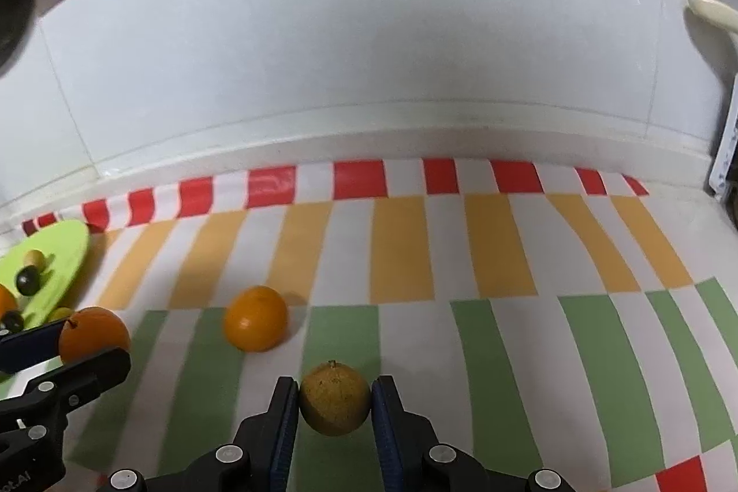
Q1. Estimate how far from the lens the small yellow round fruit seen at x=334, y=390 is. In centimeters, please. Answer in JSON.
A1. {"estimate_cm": 10.4}

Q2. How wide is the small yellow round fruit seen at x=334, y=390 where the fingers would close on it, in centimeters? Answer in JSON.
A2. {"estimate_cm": 2.3}

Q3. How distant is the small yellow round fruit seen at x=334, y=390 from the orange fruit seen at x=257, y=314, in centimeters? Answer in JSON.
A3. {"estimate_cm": 7.9}

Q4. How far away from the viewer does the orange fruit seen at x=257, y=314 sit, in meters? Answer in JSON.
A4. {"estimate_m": 0.171}

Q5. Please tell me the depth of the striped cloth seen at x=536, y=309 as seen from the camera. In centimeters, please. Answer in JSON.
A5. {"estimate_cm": 17.7}

